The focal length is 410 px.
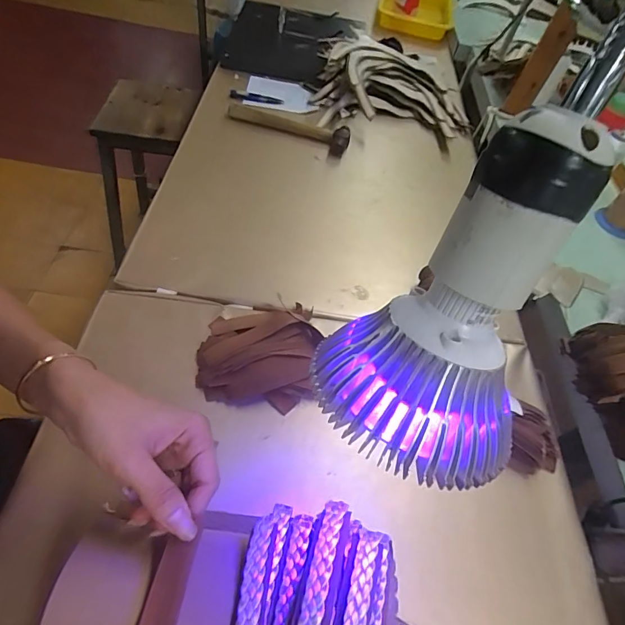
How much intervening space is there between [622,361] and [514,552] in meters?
0.218

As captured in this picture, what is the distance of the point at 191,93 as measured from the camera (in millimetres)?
1058

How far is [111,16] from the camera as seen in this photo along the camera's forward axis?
7.352 ft

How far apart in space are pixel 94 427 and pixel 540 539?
1.327 feet

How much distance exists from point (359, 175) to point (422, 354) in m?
0.581

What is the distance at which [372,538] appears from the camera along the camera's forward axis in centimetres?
25.7

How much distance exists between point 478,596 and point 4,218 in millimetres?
1632

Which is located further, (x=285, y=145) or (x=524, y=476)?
(x=285, y=145)

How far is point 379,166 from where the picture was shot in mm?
696

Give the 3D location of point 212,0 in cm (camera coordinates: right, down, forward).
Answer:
(-50.7, -157.4, 206.7)

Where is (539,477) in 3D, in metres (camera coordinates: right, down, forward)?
(0.234, 0.170, 0.421)

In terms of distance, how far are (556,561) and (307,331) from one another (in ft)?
1.059

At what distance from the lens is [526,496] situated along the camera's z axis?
40.8 cm

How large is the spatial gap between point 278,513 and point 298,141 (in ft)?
1.973

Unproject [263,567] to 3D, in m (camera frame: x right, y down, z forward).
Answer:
(-0.030, 0.155, 0.248)

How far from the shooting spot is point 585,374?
0.445m

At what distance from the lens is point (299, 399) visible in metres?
0.429

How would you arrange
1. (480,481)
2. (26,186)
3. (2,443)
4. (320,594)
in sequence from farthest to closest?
(26,186), (2,443), (320,594), (480,481)

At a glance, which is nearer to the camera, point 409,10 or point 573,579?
point 573,579

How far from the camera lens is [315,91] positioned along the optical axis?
2.601 feet

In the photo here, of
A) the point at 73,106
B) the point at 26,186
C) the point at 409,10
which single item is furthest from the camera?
the point at 73,106

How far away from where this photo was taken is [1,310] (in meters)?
0.324

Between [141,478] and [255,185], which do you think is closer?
[141,478]
